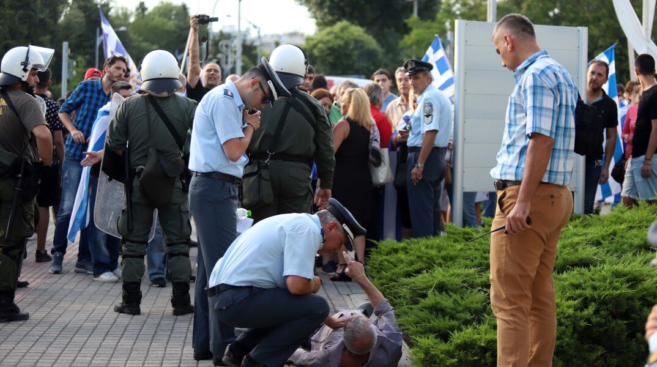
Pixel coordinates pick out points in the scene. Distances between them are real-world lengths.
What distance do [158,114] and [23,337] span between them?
6.54ft

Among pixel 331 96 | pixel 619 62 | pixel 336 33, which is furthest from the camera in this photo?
pixel 336 33

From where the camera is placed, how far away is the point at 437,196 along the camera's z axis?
9398 mm

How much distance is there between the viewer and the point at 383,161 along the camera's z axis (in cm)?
923

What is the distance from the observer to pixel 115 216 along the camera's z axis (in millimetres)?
7699

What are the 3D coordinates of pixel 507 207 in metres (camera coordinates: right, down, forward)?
(0.99, 0.13, 4.75)

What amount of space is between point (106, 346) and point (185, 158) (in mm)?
1985

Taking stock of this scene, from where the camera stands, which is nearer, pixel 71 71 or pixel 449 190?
pixel 449 190

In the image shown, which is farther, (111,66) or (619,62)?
(619,62)

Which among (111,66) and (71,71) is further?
(71,71)

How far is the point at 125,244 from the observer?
7.00 m

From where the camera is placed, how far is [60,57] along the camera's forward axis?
31859 millimetres

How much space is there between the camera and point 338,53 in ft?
193

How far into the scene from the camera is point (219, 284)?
5074mm

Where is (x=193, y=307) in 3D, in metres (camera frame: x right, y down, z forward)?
(-1.15, 1.05, 7.26)

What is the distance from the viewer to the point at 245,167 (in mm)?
7270

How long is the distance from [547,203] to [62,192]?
6.14m

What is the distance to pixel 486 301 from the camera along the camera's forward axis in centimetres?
605

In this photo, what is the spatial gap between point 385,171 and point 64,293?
351 cm

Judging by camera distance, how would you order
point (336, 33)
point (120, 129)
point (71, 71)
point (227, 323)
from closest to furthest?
point (227, 323) → point (120, 129) → point (71, 71) → point (336, 33)

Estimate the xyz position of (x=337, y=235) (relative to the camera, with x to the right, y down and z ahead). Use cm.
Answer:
(5, 30, 496)

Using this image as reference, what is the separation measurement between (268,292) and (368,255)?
13.2 feet

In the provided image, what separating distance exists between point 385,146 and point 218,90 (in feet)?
13.7
